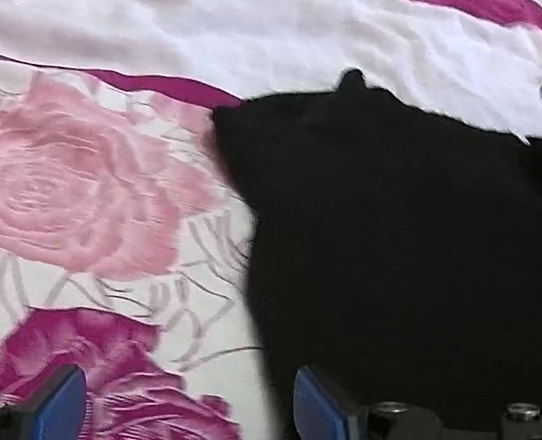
Operator: Say how far pixel (136, 161) is from pixel (295, 81).
a) 28 cm b) 13 cm
Robot: b) 13 cm
Operator: How far away from the viewer does pixel (295, 81) sit?
a) 35 cm b) 22 cm
Robot: a) 35 cm
Operator: Along the viewing direction, how far away is pixel (229, 309)?
a) 22 cm b) 10 cm c) 5 cm
Robot: a) 22 cm
Operator: Estimate the true distance between pixel (413, 124) and pixel (194, 342).
a) 5 cm b) 8 cm c) 20 cm d) 12 cm
Robot: c) 20 cm
